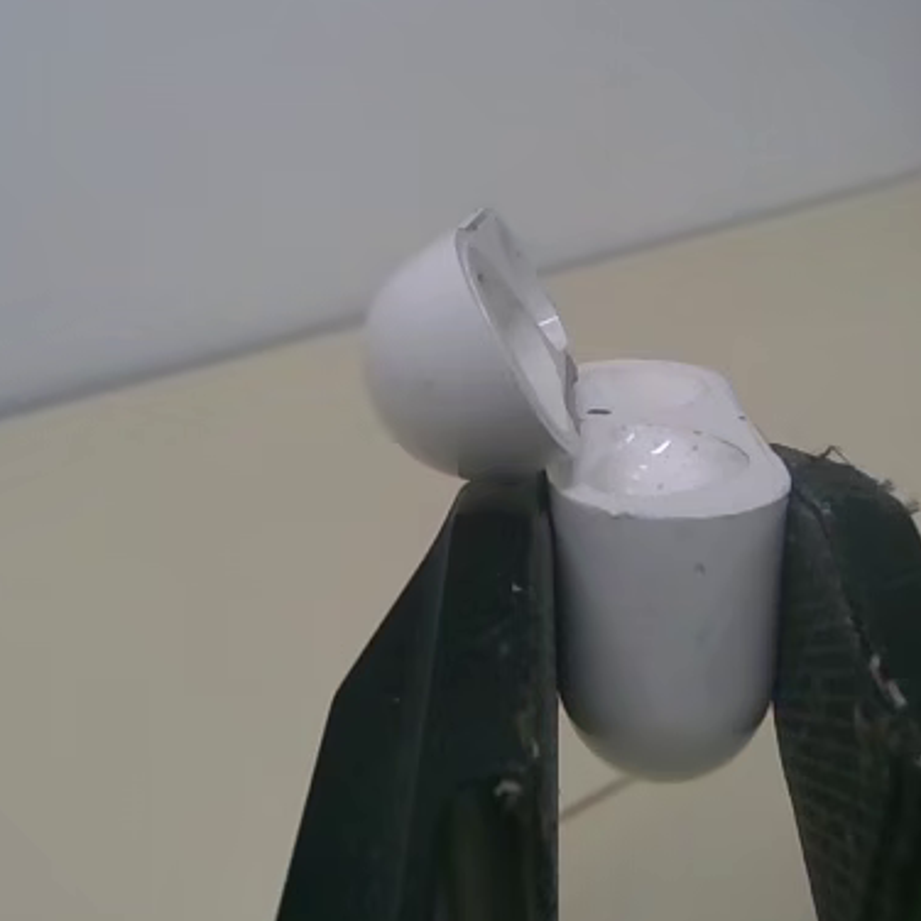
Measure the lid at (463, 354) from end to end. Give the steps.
Real size: about 2.1 cm
Edges: (410, 260), (530, 471)
Apparent size = sqrt((530 - 410)^2 + (471 - 260)^2) = 243 px
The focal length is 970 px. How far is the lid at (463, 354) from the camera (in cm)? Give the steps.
Depth = focal length * real size / apparent size = 970 * 2.1 / 243 = 8.4 cm
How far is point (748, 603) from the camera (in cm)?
7.8
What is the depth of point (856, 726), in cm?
6.4
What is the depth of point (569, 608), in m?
0.080
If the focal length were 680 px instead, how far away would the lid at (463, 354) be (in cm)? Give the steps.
Depth = focal length * real size / apparent size = 680 * 2.1 / 243 = 5.9 cm
